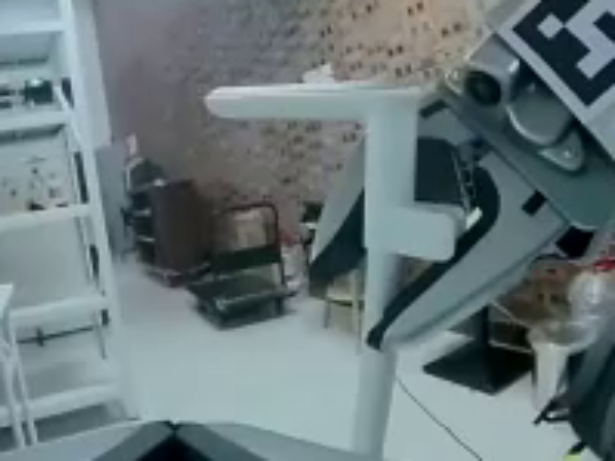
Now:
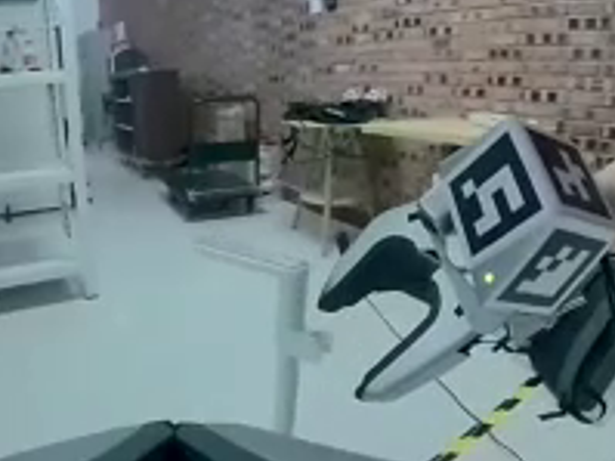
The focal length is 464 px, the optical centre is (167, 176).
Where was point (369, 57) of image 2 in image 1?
hidden
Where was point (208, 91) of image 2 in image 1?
[225, 198]
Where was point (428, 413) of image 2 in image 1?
out of view
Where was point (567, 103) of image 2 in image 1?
hidden
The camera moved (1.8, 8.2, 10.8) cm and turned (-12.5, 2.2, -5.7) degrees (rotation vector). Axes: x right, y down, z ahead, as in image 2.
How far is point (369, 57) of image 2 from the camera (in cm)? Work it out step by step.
Match in image 1: hidden, so can't triangulate
Depth by eye ≈ 256.1 cm
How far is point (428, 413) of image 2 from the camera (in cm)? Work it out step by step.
Match in image 1: out of view, so can't triangulate
Depth by eye ≈ 119.3 cm
